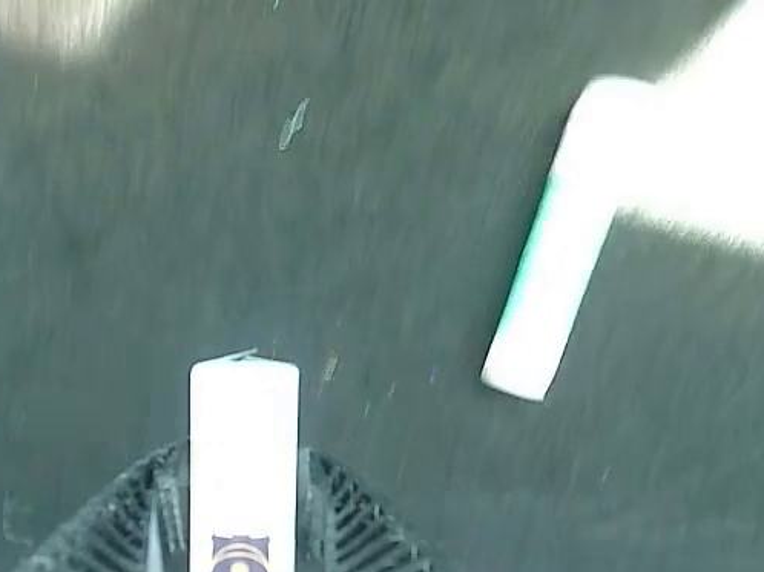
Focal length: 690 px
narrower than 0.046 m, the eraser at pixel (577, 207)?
Yes.
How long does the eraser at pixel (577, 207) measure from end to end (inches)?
3.9 in.
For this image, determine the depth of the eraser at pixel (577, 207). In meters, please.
0.202 m.
